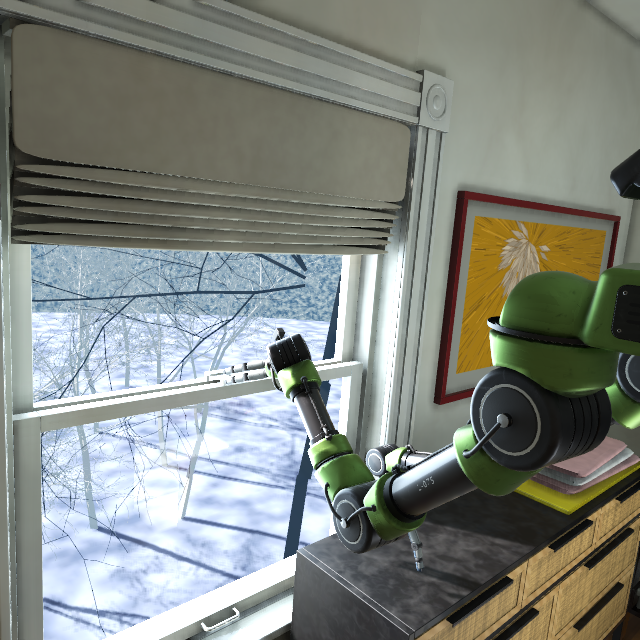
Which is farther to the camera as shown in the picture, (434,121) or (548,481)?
(548,481)

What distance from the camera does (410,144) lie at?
1.573 meters

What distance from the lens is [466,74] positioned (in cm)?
169.5

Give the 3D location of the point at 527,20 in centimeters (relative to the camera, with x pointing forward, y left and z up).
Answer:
(186.0, -69.7, 100.6)

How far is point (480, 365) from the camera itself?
2.032 m

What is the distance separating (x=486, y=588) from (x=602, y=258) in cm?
176.4

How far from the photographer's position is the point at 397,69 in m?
1.455

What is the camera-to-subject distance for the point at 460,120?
1.715m

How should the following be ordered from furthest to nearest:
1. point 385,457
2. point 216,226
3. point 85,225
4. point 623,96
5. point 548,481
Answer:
point 623,96 > point 548,481 > point 385,457 > point 216,226 > point 85,225

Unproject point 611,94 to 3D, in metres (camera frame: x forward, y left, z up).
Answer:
(2.377, -1.251, 0.968)

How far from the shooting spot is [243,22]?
3.757 ft

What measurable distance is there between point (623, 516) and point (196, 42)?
7.084ft

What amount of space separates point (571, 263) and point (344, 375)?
1.299m

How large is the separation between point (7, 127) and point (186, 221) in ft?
1.178

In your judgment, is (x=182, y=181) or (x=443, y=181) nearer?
(x=182, y=181)

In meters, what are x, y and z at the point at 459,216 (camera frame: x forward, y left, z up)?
(1.768, -0.445, 0.331)

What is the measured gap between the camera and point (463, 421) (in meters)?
2.046

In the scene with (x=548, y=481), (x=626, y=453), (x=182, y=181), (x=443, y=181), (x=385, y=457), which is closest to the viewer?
(x=182, y=181)

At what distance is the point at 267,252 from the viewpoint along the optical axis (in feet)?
4.379

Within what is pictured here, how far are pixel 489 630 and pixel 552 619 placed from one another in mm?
445

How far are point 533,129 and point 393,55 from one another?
2.581 feet

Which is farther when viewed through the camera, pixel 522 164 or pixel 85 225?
pixel 522 164

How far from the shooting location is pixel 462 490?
2.399 ft
